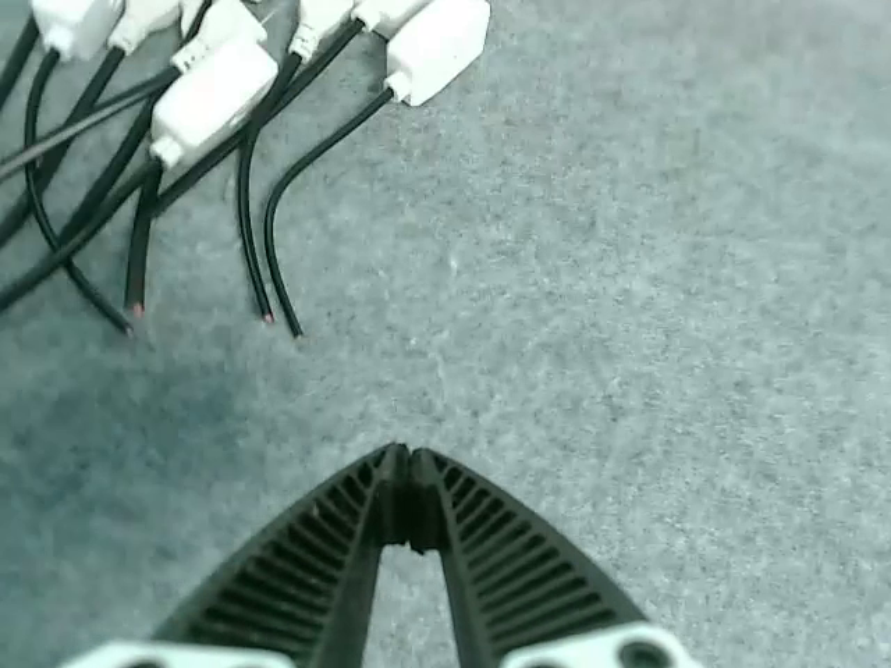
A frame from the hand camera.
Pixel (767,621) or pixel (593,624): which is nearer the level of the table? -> pixel (767,621)
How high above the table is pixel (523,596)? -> 13.2 centimetres
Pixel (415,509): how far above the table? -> 10.2 centimetres
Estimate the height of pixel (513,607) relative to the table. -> 13.4 centimetres
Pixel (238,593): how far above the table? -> 12.8 centimetres
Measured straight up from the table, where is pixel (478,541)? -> 12.1 centimetres
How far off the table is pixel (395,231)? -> 0.0 centimetres
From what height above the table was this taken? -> 22.1 centimetres
